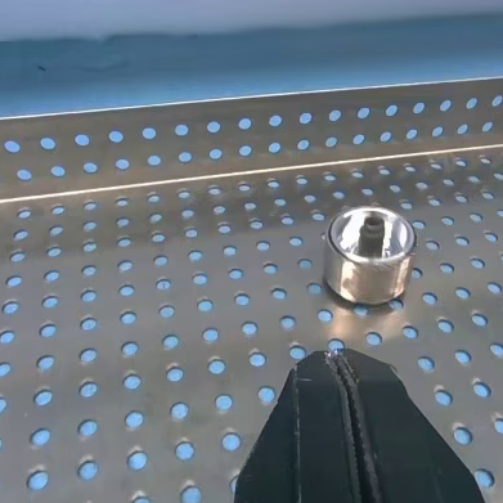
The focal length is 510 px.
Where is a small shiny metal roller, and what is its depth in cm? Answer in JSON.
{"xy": [369, 241], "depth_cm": 20.4}
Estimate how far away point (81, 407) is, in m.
0.186
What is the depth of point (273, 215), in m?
0.260
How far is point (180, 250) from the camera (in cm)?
24.3
